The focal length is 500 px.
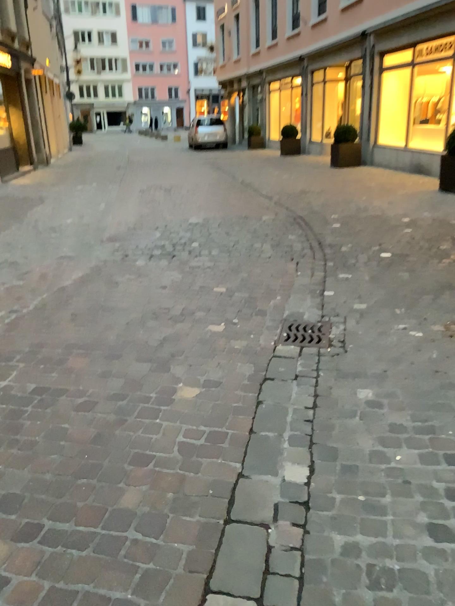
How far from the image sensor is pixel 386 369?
2730 mm

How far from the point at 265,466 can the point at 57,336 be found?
185 cm

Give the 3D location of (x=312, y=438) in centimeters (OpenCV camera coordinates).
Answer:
(37, 61, 218)

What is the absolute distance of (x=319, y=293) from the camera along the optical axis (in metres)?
3.99

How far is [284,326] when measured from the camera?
11.1 feet

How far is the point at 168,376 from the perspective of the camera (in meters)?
2.70

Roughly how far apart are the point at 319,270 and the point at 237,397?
2.26m

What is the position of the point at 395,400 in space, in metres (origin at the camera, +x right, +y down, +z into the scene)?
(0.81, 0.50, 2.42)

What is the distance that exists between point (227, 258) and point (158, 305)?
1215 mm

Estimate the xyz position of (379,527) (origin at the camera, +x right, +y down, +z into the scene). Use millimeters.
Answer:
(506, 768, 1666)

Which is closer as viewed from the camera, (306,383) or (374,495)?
(374,495)

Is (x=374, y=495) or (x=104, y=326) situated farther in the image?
(x=104, y=326)

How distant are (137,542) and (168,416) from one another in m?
0.76

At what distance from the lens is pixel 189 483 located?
190cm

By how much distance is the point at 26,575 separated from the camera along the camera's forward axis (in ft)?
4.95

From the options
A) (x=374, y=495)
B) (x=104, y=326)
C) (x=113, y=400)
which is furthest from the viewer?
(x=104, y=326)

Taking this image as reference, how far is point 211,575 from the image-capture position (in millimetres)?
1535

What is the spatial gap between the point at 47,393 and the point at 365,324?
203 centimetres

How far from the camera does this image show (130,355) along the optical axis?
296 cm

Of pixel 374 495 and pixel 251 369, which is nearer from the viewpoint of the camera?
pixel 374 495

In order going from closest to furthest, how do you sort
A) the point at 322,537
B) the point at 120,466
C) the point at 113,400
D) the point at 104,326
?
the point at 322,537 → the point at 120,466 → the point at 113,400 → the point at 104,326

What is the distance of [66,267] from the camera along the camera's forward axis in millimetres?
4742

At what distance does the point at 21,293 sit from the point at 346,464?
10.4 feet
